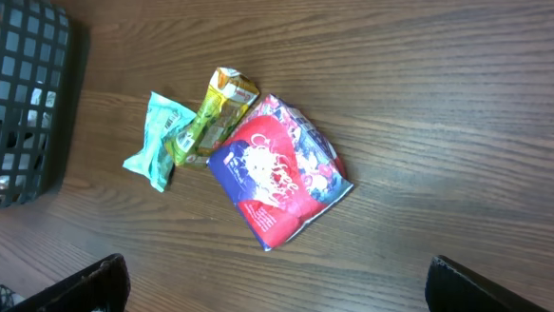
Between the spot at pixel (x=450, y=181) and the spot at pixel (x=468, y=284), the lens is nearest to the spot at pixel (x=468, y=284).
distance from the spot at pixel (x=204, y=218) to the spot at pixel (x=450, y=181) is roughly 31.1cm
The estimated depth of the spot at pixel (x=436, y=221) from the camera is 31.2cm.
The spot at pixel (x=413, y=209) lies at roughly 32.2cm from the camera.
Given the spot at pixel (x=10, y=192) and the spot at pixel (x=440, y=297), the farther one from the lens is the spot at pixel (x=10, y=192).
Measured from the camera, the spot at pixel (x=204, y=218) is 43.4cm away.
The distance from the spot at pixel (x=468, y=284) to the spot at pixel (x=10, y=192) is 63.9cm.
